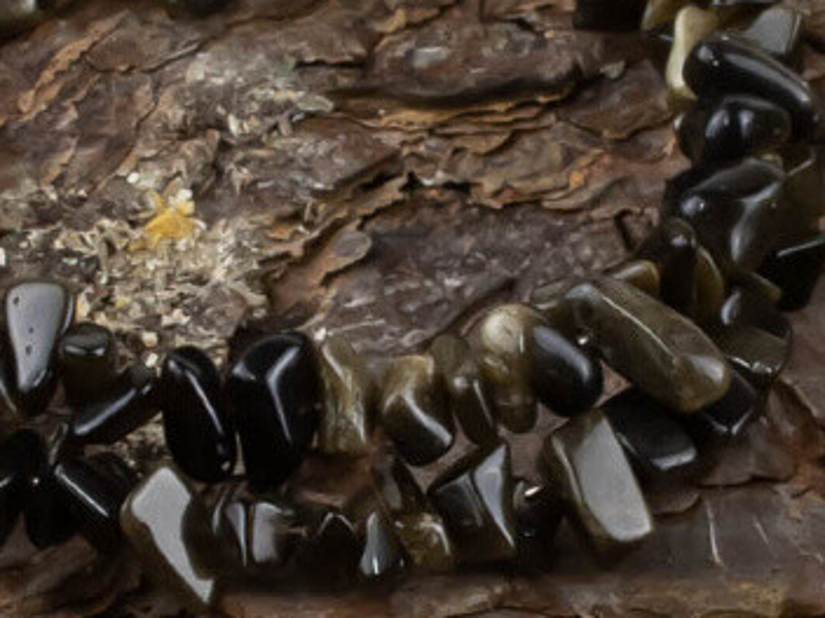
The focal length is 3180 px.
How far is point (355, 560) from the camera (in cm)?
22.6
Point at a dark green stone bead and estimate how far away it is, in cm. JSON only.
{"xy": [645, 340], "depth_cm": 22.6}
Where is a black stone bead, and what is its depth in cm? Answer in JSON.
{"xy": [275, 403], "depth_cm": 22.9}
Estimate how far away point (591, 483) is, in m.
0.224
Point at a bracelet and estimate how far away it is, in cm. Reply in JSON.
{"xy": [280, 389], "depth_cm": 22.9}
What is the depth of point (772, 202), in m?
0.232
